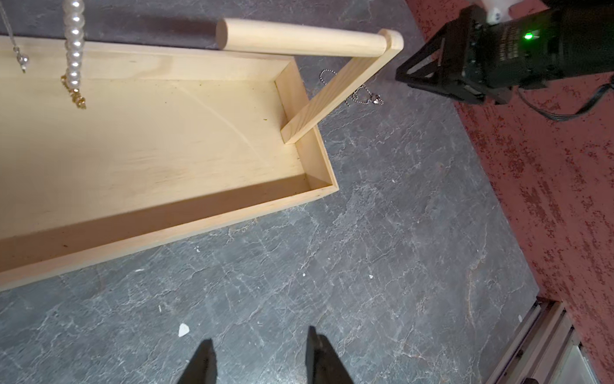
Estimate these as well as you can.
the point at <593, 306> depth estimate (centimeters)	61
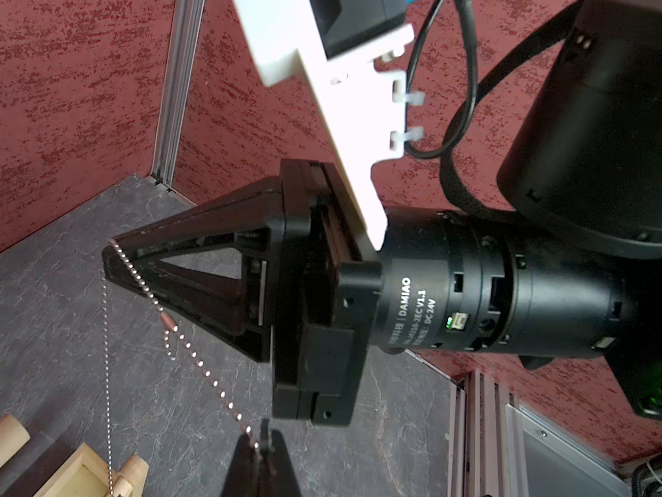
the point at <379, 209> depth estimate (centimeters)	12
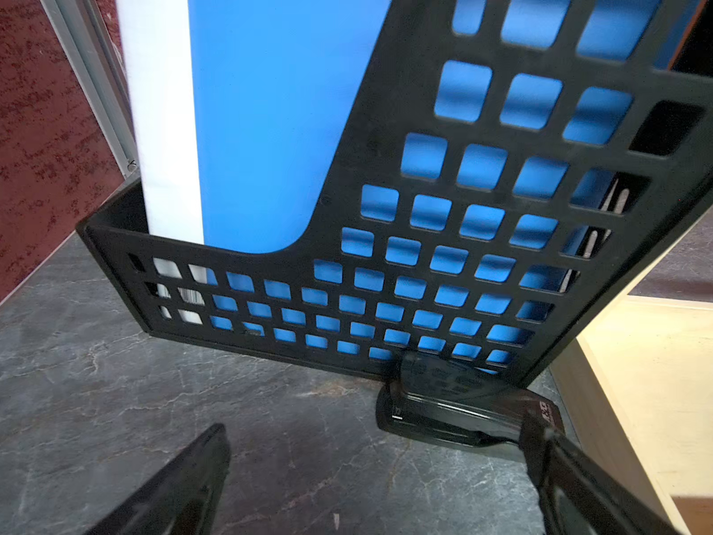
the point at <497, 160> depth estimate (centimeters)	11
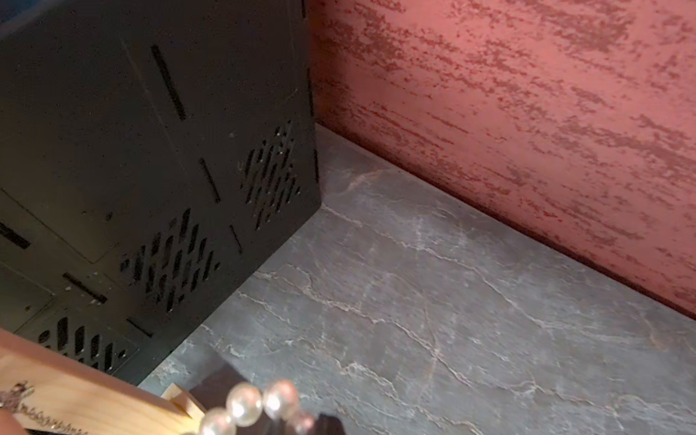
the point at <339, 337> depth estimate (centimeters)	35
